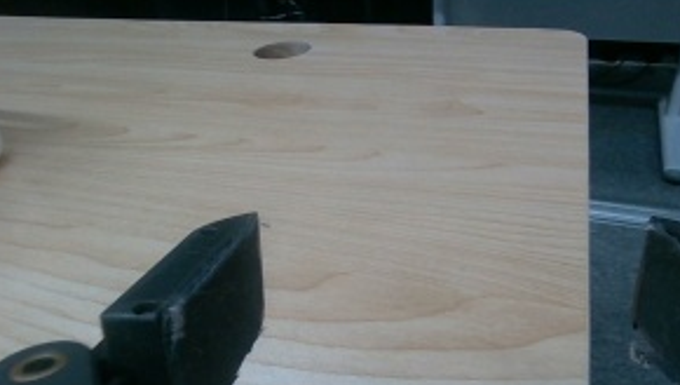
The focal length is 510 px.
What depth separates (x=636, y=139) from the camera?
1386mm

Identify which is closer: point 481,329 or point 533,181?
point 481,329

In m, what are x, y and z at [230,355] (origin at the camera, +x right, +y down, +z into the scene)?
(-0.017, 0.027, 0.084)

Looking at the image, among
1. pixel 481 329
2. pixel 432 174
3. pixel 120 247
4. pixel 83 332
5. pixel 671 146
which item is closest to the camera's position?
pixel 481 329

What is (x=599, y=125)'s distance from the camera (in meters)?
1.483

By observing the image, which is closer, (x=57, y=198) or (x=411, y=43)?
(x=57, y=198)

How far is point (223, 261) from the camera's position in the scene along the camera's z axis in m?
0.081

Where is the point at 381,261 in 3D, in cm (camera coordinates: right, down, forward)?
(1.7, 2.8, 20.5)

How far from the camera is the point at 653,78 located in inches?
67.11

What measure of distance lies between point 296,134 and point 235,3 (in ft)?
4.916

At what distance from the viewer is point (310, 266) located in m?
0.208

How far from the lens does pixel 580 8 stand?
4.350ft

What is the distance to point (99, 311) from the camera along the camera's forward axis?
201mm

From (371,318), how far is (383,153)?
0.399ft

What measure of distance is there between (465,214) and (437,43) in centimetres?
25.6

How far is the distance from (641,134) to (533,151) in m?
1.391

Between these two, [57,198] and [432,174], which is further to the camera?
[57,198]

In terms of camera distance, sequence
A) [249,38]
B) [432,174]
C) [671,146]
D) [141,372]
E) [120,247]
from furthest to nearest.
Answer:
[671,146] → [249,38] → [432,174] → [120,247] → [141,372]

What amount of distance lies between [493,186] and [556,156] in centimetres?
4.6

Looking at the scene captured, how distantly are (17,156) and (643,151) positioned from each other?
4.711ft

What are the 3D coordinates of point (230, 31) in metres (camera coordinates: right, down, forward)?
(-0.106, -0.158, 0.529)

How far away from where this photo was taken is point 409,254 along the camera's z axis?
0.206 metres

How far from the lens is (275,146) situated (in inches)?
11.88
